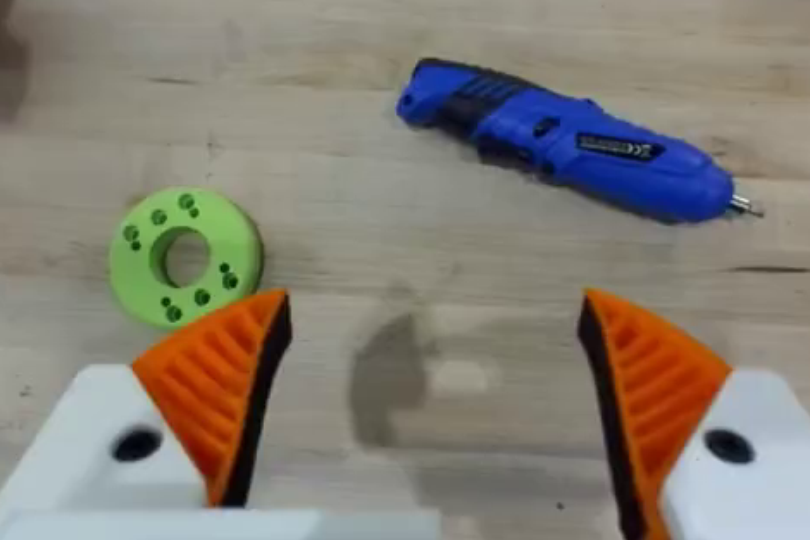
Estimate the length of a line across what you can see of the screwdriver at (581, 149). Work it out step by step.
Actual size ≈ 5.1 cm
Endpoints: (567, 185), (599, 105)
Size in pixels = √((599 − 567)² + (185 − 105)²) = 86 px
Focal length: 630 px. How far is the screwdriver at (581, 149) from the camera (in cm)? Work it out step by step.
Depth = focal length × actual size / size in pixels = 630 × 5.1 / 86 = 37.4 cm
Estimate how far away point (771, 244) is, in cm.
40.0
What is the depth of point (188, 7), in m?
0.428
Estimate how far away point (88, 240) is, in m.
0.406
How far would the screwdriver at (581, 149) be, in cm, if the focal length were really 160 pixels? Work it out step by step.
Depth = focal length × actual size / size in pixels = 160 × 5.1 / 86 = 9.5 cm
